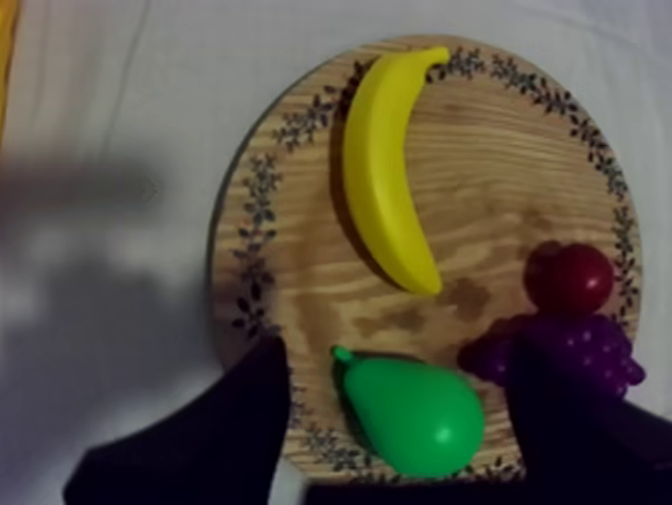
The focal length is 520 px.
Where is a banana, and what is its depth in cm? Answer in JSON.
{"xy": [376, 184], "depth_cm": 28.0}
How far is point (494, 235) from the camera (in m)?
0.356
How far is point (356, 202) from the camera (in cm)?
29.0
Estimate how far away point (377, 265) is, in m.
0.324
